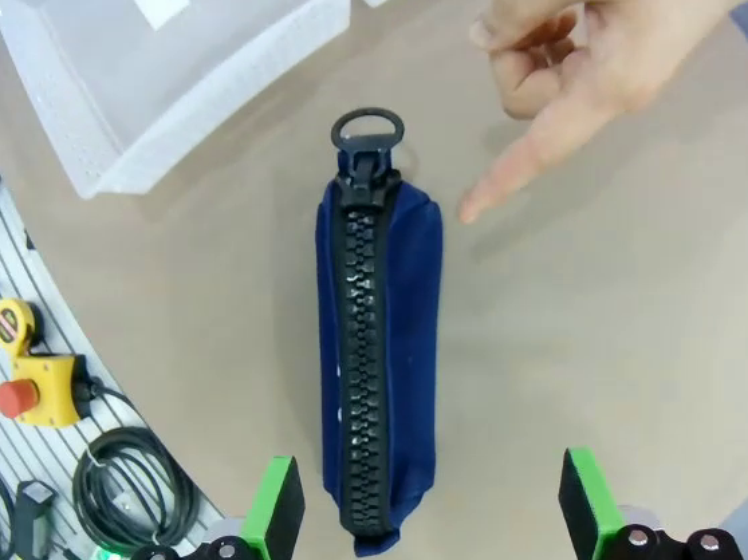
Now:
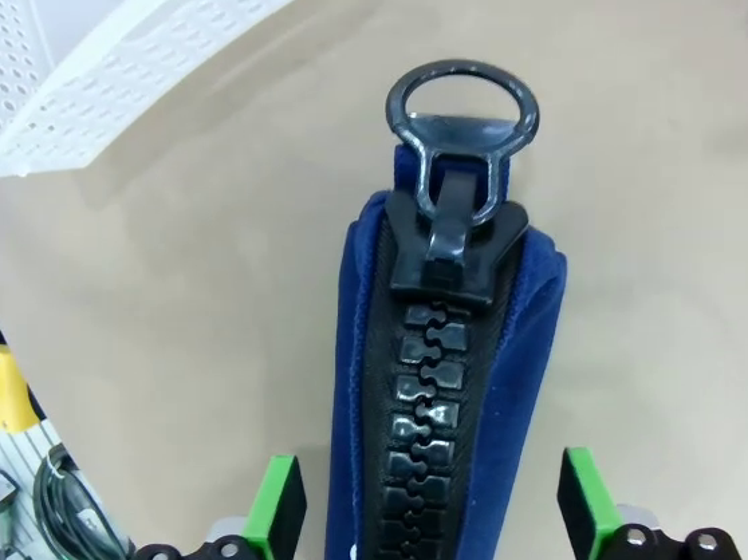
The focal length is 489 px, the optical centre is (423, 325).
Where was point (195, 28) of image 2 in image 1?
[218, 104]
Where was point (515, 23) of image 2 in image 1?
[399, 82]
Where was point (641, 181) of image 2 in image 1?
[485, 161]
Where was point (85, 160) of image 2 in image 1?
[145, 188]
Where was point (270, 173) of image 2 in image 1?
[267, 186]
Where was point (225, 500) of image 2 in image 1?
[250, 406]
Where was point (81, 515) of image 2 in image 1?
[117, 500]
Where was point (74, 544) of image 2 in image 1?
[110, 528]
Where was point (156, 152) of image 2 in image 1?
[193, 181]
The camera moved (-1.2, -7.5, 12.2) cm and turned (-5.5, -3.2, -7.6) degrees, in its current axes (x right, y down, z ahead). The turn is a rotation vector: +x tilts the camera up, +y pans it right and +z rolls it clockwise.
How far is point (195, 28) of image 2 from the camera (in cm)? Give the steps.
Same point in image 1: (218, 104)
Lens distortion: too large to triangulate
Depth by eye: about 13.9 cm
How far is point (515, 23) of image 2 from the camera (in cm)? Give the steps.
Same point in image 1: (399, 82)
Lens distortion: too large to triangulate
Depth by eye: about 16.5 cm
